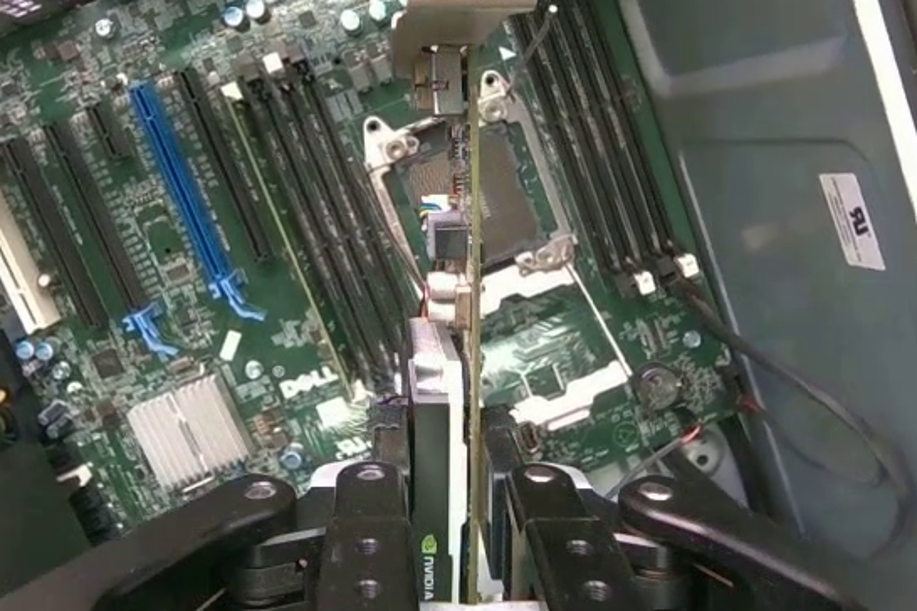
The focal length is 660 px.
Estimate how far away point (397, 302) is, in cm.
29.9
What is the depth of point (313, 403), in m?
0.308
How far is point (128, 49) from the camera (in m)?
0.286
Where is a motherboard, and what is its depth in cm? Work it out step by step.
Location: (193, 177)
Edge pixels: (17, 360), (642, 83)
Apparent span = √((642 − 17)² + (360 − 83)²) = 684 px
Physical span ≈ 30.5 cm
Depth = focal length × physical span ÷ apparent span = 660 × 30.5 ÷ 684 = 29.4 cm
